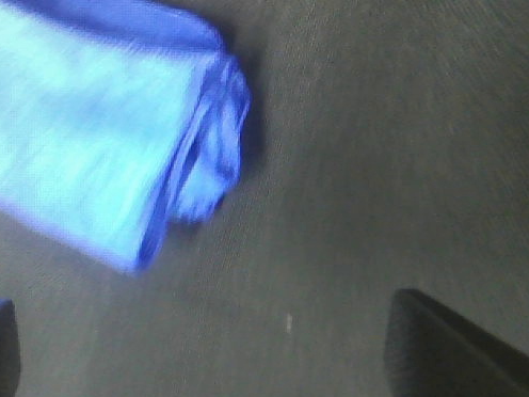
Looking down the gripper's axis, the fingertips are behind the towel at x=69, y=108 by 5in.
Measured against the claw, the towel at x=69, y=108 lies left.
